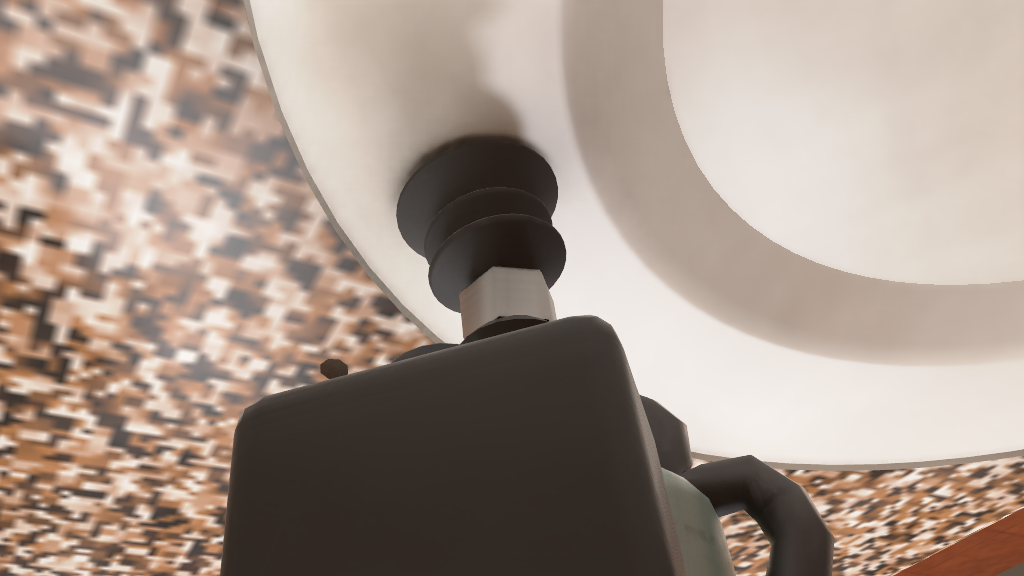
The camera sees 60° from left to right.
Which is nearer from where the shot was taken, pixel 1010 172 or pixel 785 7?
pixel 785 7

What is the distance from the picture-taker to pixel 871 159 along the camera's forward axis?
15.3cm

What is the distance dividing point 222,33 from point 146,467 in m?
0.131

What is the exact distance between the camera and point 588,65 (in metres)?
0.122

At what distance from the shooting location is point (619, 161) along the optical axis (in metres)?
0.138

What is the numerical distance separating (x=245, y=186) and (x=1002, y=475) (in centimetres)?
24.8

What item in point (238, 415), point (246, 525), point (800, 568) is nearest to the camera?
point (246, 525)

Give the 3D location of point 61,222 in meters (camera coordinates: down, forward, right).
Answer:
(-0.011, 0.155, -0.078)

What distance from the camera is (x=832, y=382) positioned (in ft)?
0.618

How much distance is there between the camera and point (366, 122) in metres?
0.122

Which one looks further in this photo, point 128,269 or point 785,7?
point 128,269

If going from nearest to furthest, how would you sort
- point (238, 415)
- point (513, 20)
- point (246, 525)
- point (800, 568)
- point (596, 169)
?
point (246, 525), point (800, 568), point (513, 20), point (596, 169), point (238, 415)

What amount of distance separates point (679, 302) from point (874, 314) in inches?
1.81

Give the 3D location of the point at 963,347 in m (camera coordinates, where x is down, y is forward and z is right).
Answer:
(0.012, 0.186, 0.094)

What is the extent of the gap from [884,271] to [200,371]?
14.4cm

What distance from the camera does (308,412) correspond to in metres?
0.068

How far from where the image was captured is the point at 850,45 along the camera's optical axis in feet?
0.438

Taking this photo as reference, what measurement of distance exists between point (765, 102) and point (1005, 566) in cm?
353.7

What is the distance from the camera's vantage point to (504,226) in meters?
0.119

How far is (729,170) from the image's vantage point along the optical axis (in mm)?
152

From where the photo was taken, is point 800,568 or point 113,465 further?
point 113,465

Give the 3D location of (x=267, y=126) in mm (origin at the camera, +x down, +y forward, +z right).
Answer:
(-26, 144, -40)

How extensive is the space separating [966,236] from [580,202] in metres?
0.082
